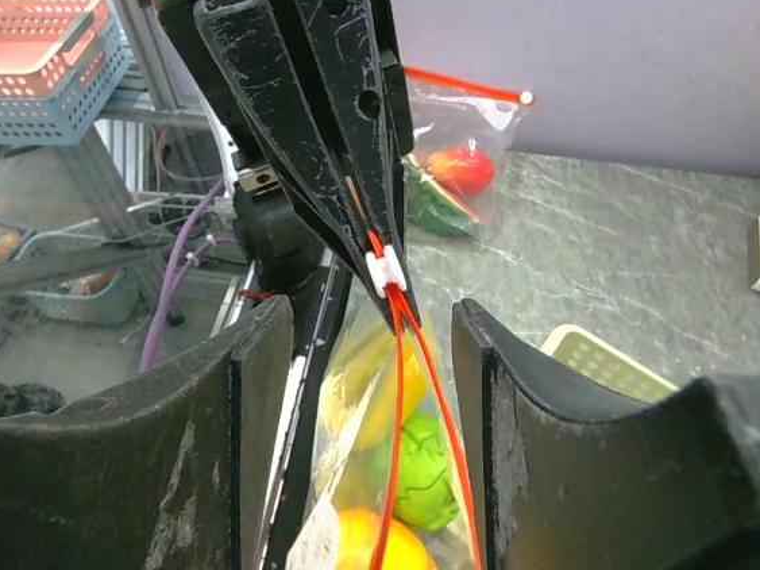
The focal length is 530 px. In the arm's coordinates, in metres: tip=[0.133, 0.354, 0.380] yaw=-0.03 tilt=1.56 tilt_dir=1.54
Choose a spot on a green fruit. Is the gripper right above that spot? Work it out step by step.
Green fruit: pixel (425, 505)
Where the gripper would land: (373, 541)
Gap right in the image ≈ 0.031 m
Gap up in the image ≈ -0.003 m
Image right, in the arm's axes = (cos(yaw), sin(yaw)) = (cos(-0.03), sin(-0.03)) = (1.000, -0.030)
Image up, in the arm's axes = (-sin(yaw), cos(yaw)) = (0.030, 1.000)
Move = gap right * image right + gap up * image up = 0.031 * (1.000, -0.030) + (-0.003) * (0.030, 1.000) = (0.031, -0.004) m
Target = tip + move = (0.133, 0.354) + (0.031, -0.004) = (0.164, 0.350) m
Distance to move = sqrt(0.031^2 + (-0.004)^2) = 0.031 m
Lined up (within 0.02 m)? 0.031 >= 0.02, so no
